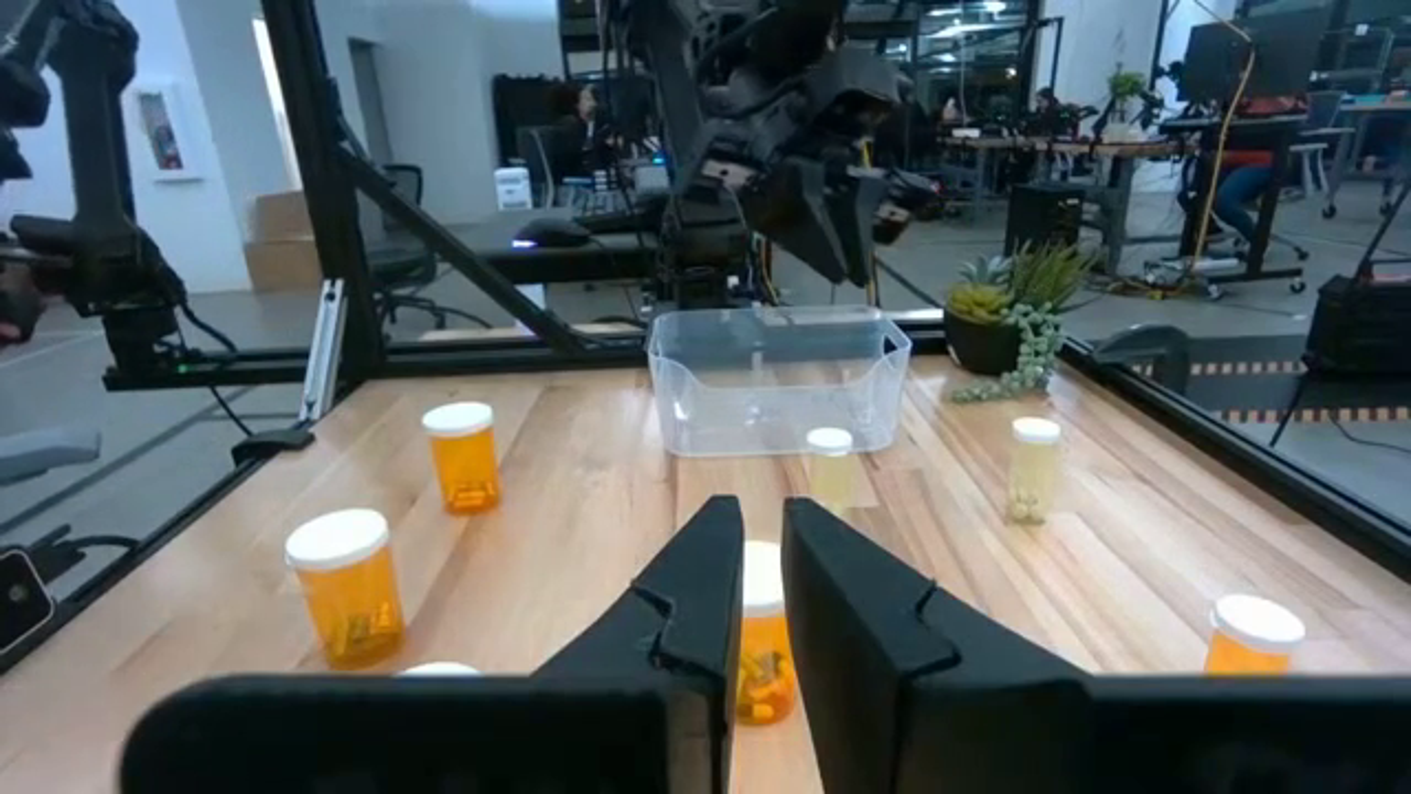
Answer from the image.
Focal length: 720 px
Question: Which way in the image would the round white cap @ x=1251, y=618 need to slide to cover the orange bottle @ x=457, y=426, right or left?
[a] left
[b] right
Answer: [a] left

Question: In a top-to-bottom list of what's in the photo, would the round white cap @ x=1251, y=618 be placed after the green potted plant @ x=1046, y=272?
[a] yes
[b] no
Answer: [a] yes

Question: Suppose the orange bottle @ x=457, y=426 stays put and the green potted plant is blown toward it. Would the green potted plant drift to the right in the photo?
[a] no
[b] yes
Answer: [a] no

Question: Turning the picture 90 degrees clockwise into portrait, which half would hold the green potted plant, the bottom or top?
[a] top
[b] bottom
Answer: [b] bottom

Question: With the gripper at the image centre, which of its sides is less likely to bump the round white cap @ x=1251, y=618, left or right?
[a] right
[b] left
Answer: [b] left

